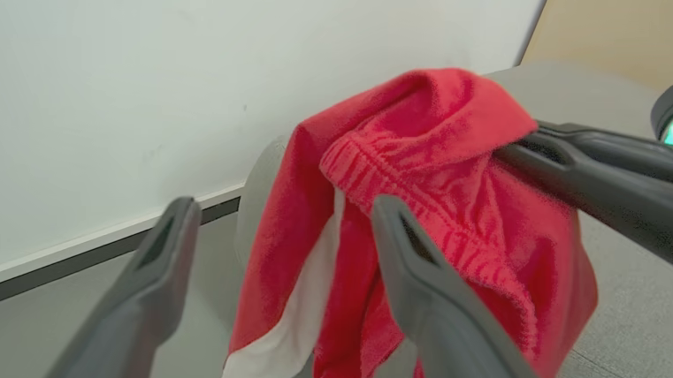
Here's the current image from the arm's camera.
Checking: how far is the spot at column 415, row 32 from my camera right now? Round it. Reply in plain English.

Looking through the camera, the spot at column 415, row 32 is about 115 centimetres away.

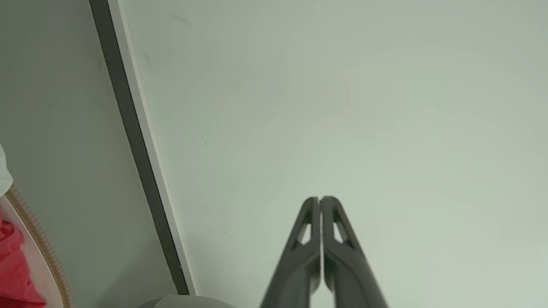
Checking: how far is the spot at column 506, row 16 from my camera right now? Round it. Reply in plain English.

Looking through the camera, the spot at column 506, row 16 is about 56 centimetres away.

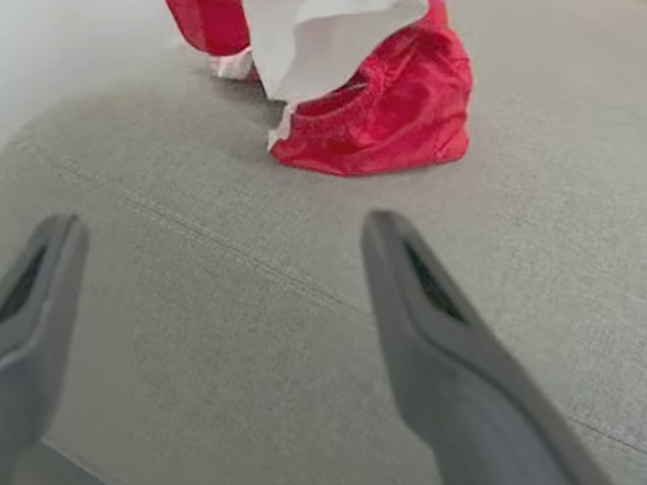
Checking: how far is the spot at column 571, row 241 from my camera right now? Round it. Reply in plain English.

Looking through the camera, the spot at column 571, row 241 is about 45 centimetres away.

